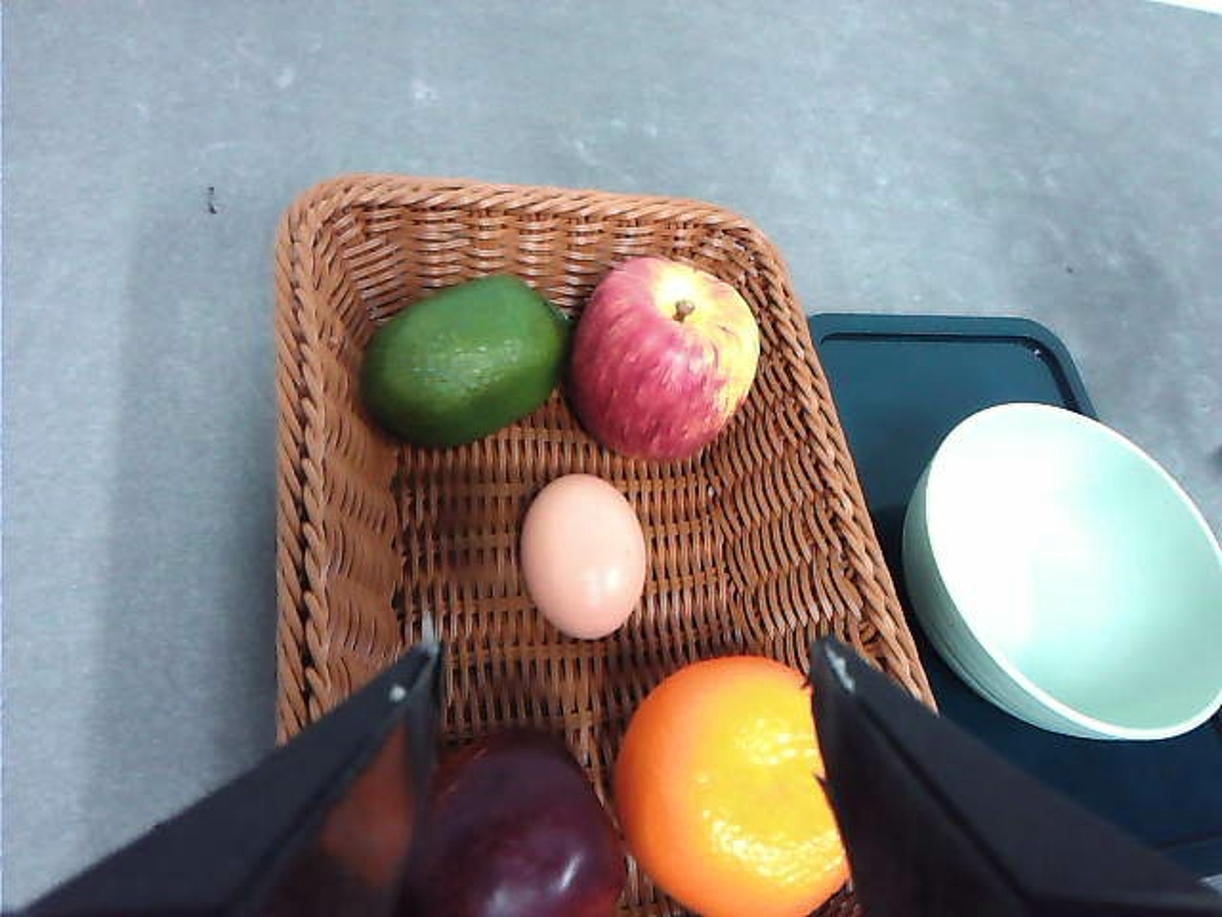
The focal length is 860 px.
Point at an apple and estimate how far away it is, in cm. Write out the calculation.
Position in the image: (669, 335)
Edge pixels: (637, 455), (688, 267)
Size in pixels = sqrt((688 - 637)^2 + (455 - 267)^2) = 195 px
Real size: about 7.5 cm
Distance = focal length * real size / size in pixels = 860 * 7.5 / 195 = 33.1 cm
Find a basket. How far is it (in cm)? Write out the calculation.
Position in the image: (396, 533)
Edge pixels: (601, 194), (604, 798)
Size in pixels = sqrt((604 - 601)^2 + (798 - 194)^2) = 604 px
Real size: about 23.0 cm
Distance = focal length * real size / size in pixels = 860 * 23.0 / 604 = 32.7 cm
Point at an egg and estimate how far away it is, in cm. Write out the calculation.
Position in the image: (583, 539)
Edge pixels: (584, 474), (584, 637)
Size in pixels = 637 - 474 = 163 px
Real size: about 5.7 cm
Distance = focal length * real size / size in pixels = 860 * 5.7 / 163 = 30.1 cm
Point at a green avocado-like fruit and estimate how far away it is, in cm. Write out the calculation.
Position in the image: (468, 358)
Edge pixels: (368, 410), (560, 314)
Size in pixels = sqrt((560 - 368)^2 + (410 - 314)^2) = 215 px
Real size: about 7.8 cm
Distance = focal length * real size / size in pixels = 860 * 7.8 / 215 = 31.2 cm
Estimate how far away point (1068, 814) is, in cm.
8.1
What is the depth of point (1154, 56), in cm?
68.7
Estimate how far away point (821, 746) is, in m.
0.12
